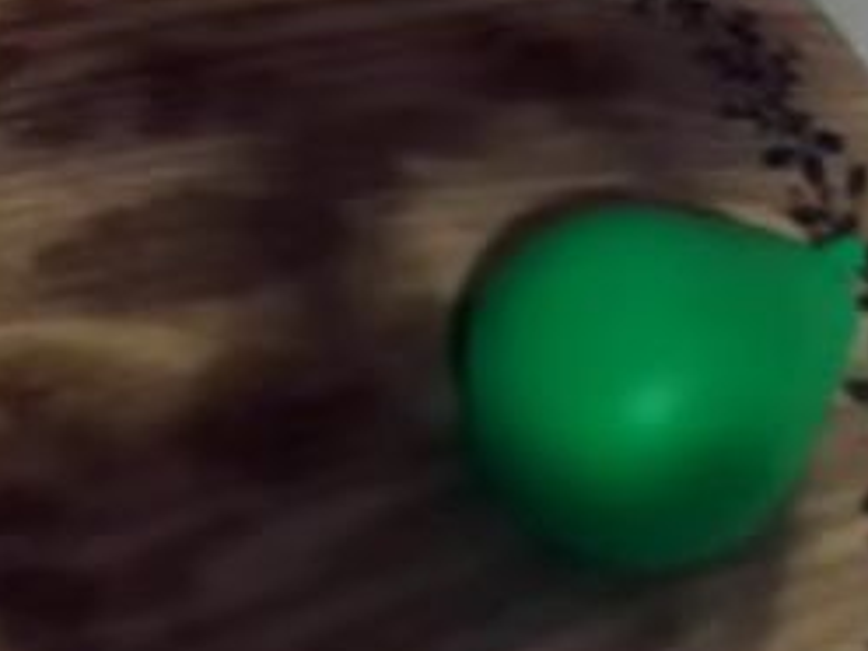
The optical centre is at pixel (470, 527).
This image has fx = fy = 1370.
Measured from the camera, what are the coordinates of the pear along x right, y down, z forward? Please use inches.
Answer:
(1.2, -0.9, 8.7)
